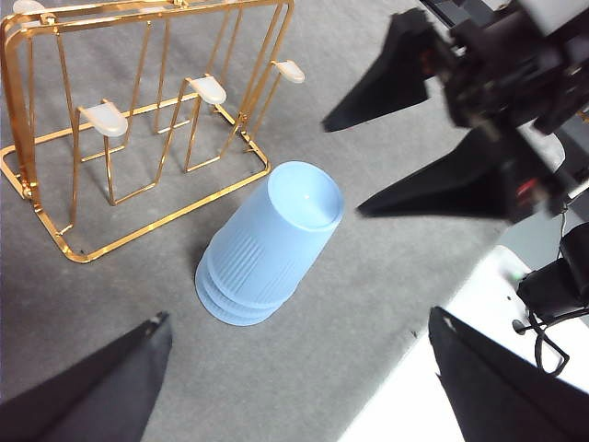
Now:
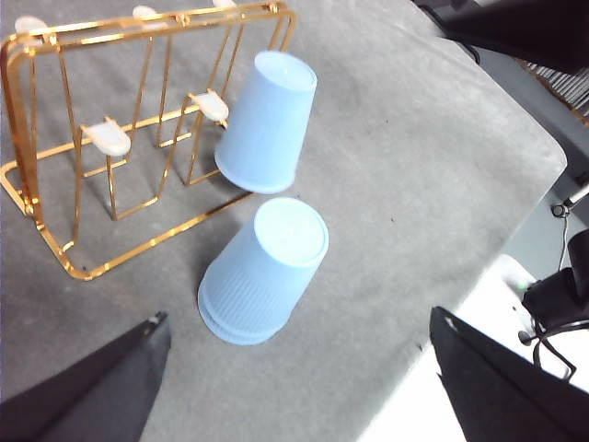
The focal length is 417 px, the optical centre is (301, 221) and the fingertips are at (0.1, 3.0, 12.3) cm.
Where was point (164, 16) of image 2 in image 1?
[162, 0]
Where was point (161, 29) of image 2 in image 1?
[159, 12]
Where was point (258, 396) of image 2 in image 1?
[253, 378]
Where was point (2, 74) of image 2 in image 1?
[1, 54]
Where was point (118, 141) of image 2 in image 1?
[116, 122]
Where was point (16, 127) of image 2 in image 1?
[14, 111]
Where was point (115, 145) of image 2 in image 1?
[113, 127]
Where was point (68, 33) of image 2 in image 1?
[66, 14]
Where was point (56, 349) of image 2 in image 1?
[54, 329]
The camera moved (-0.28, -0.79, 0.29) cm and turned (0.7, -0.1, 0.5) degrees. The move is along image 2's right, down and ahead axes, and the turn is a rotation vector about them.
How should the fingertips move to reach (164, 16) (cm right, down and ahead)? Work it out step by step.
In image 1: (162, 0)
Lens distortion: small
Without the rotation = (162, 0) rotated by (-0.7, 0.1, -0.5) degrees = (162, 8)
Parallax in y = 8 - 16 = -8 px, too small to triangulate
Depth by eye ≈ 28.6 cm
Right of the camera = (x - centre x) · depth / focal length = (164 - 301) · 28.6 / 417 = -9.4 cm
Down from the camera = (y - centre y) · depth / focal length = (16 - 221) · 28.6 / 417 = -14.1 cm
Offset = (right, down, depth) - fingertips = (-9.4, -14.1, 28.6) - (0.1, 3.0, 12.3) = (-9.5, -17.1, 16.3) cm
Between the fingers? no
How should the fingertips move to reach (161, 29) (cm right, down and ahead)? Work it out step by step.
In image 1: (159, 12)
Lens distortion: small
Without the rotation = (159, 12) rotated by (-0.7, 0.1, -0.5) degrees = (159, 20)
Parallax in y = 20 - 29 = -9 px, too small to triangulate
Depth by eye ≈ 27.6 cm
Right of the camera = (x - centre x) · depth / focal length = (161 - 301) · 27.6 / 417 = -9.3 cm
Down from the camera = (y - centre y) · depth / focal length = (29 - 221) · 27.6 / 417 = -12.7 cm
Offset = (right, down, depth) - fingertips = (-9.3, -12.7, 27.6) - (0.1, 3.0, 12.3) = (-9.4, -15.7, 15.3) cm
Between the fingers? no
